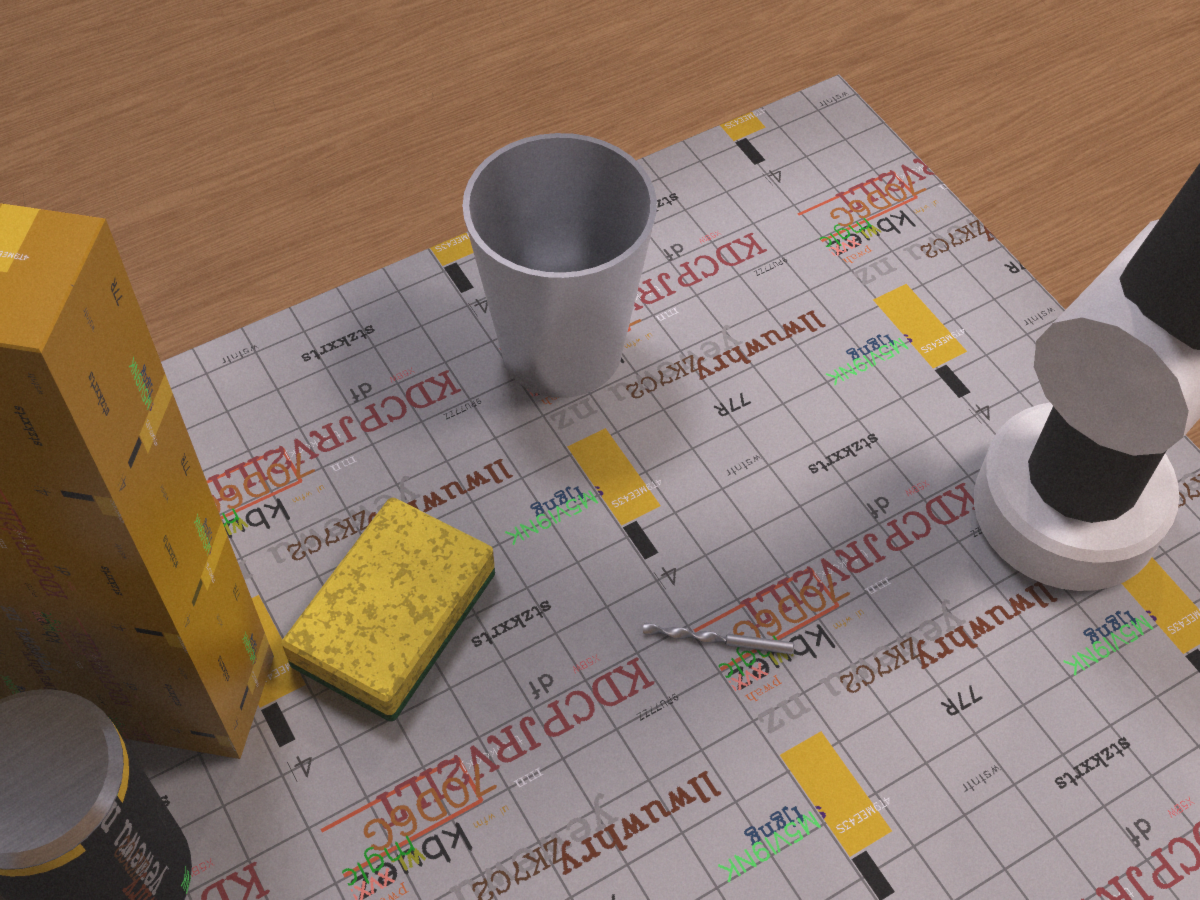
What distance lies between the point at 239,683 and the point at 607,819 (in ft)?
0.55

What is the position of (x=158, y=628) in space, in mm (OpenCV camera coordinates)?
(-163, 66, 557)

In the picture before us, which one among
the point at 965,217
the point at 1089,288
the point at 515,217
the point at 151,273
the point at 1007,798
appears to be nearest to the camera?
the point at 1089,288

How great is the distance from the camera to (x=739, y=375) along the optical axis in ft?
2.55

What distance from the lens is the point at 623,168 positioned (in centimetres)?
71.5

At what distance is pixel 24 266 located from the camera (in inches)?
16.96

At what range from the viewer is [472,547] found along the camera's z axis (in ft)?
2.27

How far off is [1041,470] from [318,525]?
0.34m

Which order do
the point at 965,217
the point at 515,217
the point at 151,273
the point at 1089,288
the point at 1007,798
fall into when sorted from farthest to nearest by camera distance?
the point at 151,273, the point at 965,217, the point at 515,217, the point at 1007,798, the point at 1089,288

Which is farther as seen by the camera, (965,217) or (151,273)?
(151,273)

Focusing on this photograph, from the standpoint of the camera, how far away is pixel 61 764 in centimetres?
52.9

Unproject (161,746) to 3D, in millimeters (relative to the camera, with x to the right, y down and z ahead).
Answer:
(-192, 130, 662)

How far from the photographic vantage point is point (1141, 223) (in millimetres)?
1721

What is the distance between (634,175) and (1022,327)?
23.3 cm

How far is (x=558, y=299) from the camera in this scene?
2.248ft

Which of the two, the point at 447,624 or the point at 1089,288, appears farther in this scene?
the point at 447,624

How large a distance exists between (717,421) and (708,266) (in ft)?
0.33

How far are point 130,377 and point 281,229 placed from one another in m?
1.26

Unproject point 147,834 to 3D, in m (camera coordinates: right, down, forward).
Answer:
(-0.169, 0.144, 0.565)

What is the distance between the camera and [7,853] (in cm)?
51.2

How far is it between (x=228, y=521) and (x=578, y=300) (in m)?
0.20

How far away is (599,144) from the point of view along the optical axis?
0.71 m
